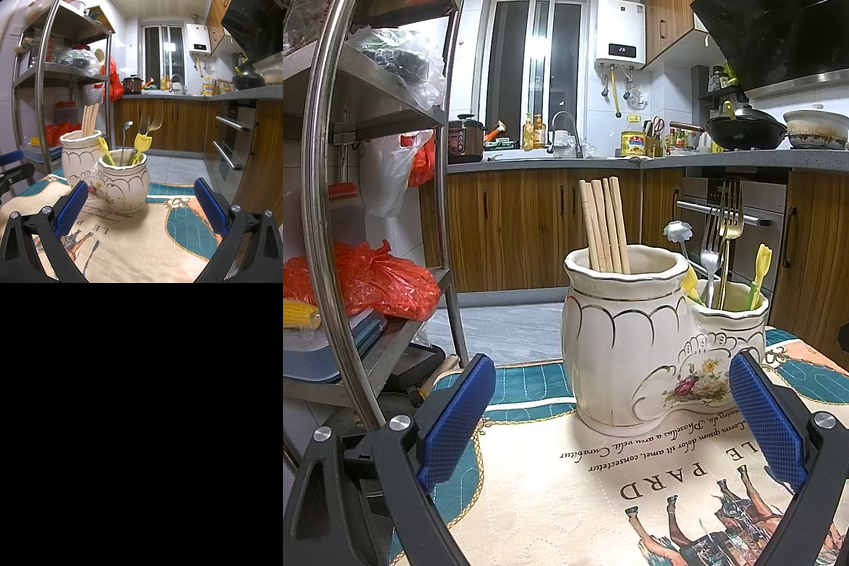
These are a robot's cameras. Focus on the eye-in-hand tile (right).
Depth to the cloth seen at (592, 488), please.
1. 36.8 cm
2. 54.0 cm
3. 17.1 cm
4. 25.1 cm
3
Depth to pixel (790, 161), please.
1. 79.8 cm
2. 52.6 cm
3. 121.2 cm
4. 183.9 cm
2
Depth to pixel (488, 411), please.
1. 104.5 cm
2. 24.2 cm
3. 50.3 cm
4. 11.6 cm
2
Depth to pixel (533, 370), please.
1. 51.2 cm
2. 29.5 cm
2
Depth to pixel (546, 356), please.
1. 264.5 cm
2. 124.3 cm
2
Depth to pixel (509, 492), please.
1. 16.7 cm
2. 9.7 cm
1
